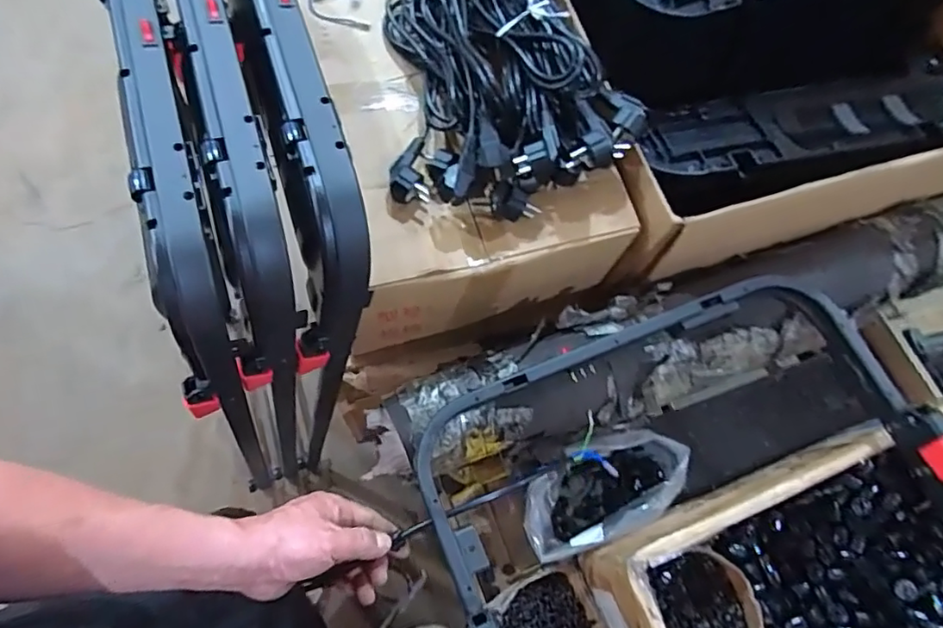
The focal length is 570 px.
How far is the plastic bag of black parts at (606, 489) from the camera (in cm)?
71.4
